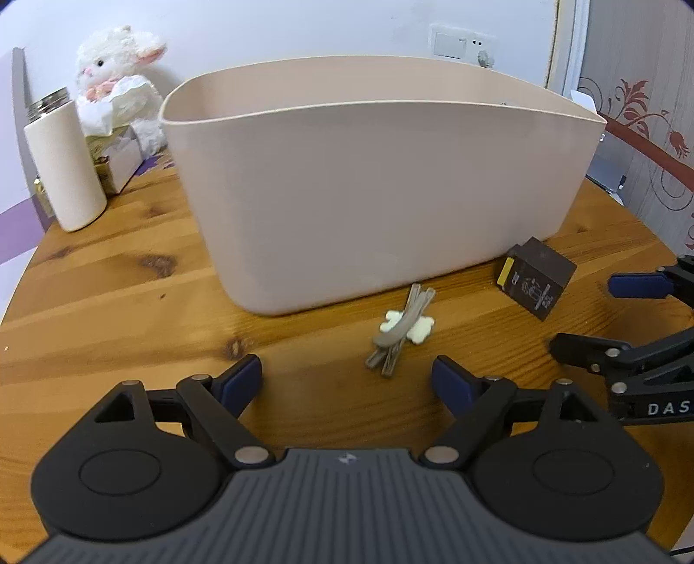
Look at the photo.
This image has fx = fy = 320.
quick check: the point at column 273, row 47 or the point at column 583, row 174 closer to cam?
A: the point at column 273, row 47
B: the point at column 583, row 174
B
Please tell me the depth of the point at column 232, row 437 as seen from the camera. (in meters) No need to be exact.
0.07 m.
How much distance lies between the point at column 482, row 263 and the point at column 583, row 174, point to point?
A: 0.11 m
B: 0.02 m
C: 0.06 m
D: 0.03 m
A
